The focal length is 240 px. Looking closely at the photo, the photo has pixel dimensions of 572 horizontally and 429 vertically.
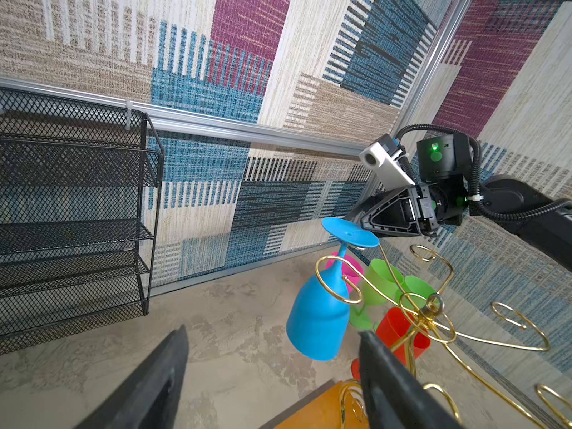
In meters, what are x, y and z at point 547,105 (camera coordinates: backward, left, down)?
(-0.604, -0.621, -0.244)

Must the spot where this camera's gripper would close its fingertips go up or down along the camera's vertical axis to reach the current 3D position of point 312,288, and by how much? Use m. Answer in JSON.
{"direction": "down", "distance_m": 0.052}

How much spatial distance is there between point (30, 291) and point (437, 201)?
65.7 cm

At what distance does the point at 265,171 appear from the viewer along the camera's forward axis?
2.015 feet

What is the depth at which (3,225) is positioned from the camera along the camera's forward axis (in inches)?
13.25

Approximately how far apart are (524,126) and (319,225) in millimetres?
602

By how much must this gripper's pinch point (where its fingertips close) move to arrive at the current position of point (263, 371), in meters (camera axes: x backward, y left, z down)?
(-0.392, 0.040, 0.245)

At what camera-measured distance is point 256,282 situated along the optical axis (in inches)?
26.64

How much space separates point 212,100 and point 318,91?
0.864 feet

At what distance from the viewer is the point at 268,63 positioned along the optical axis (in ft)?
1.509

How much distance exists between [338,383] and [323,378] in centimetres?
3.2

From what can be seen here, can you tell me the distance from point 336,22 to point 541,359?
0.911 meters

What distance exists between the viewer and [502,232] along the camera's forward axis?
69.1 cm

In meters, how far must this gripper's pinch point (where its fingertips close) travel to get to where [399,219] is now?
0.303

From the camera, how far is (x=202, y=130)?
405mm

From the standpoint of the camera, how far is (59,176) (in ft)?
1.074

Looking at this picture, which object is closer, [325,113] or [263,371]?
[263,371]

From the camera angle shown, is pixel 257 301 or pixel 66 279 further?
pixel 257 301

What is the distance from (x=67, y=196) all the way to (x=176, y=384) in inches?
17.66

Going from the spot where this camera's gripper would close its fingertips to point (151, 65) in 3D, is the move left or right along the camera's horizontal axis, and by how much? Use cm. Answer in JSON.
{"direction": "left", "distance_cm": 20.1}

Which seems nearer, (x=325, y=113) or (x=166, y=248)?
(x=166, y=248)

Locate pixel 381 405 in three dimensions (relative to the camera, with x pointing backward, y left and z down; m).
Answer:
(-0.086, -0.032, 0.061)

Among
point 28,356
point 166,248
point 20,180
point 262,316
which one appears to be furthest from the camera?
point 262,316

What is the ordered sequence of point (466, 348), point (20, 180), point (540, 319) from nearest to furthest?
point (20, 180) < point (540, 319) < point (466, 348)

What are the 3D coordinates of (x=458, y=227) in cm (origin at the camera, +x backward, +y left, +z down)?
(-76.2, -52.0, 3.4)

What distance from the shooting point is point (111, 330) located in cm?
44.9

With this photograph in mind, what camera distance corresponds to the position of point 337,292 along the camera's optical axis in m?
0.341
